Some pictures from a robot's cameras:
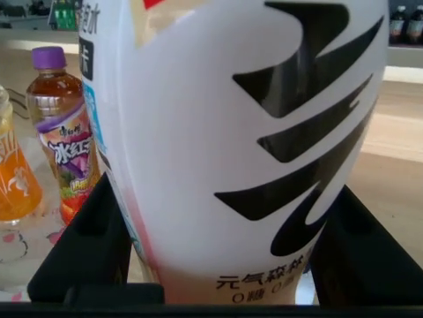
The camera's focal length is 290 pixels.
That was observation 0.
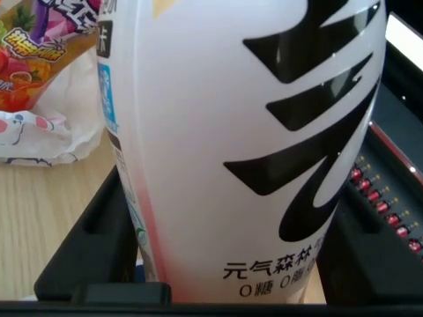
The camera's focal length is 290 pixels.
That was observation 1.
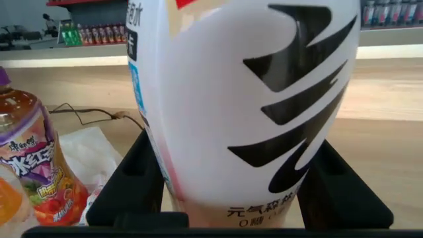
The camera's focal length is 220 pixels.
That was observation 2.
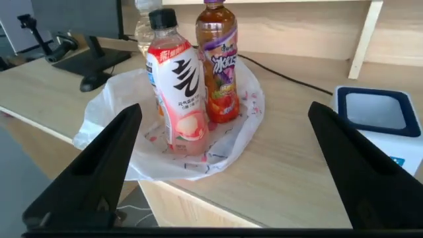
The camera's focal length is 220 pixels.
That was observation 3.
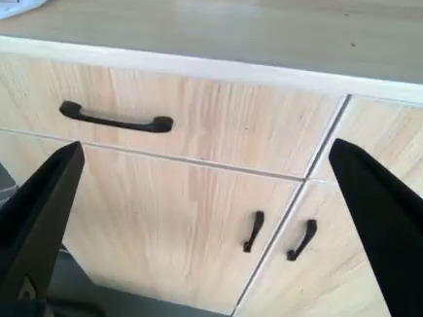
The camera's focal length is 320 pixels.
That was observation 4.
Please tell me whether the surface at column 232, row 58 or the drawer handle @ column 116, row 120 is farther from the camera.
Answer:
the drawer handle @ column 116, row 120
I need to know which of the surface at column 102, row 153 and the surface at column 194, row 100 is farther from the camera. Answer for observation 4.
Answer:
the surface at column 102, row 153
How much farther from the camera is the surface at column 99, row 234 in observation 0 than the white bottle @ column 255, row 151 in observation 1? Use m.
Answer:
0.020 metres
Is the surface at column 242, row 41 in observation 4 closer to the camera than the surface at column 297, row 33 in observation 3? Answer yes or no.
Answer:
yes
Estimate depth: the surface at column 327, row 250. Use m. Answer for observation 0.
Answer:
0.088 metres
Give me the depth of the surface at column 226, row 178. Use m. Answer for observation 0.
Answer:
0.061 metres
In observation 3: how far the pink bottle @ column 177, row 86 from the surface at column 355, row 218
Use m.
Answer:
0.207 metres
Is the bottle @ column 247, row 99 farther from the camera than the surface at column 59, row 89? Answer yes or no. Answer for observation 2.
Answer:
no
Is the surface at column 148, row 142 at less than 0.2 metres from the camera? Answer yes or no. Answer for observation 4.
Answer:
no
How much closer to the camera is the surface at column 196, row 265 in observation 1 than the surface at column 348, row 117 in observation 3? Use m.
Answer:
0.210 metres
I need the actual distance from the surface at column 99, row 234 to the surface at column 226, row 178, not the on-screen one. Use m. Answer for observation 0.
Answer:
0.042 metres
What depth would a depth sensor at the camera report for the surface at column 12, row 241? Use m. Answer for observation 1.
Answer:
0.177 metres
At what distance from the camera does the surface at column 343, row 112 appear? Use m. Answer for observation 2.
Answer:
0.438 metres
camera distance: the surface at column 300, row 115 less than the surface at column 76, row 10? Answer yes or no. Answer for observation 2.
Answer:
yes
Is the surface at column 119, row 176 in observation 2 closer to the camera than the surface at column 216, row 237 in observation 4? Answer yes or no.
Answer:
yes
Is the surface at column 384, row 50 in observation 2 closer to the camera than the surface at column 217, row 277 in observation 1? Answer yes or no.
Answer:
no
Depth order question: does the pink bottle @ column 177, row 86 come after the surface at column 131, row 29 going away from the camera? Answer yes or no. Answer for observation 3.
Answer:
no
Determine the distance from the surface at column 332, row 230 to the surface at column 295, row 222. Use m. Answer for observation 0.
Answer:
0.020 metres
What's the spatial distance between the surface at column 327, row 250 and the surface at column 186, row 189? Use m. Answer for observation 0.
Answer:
0.052 metres
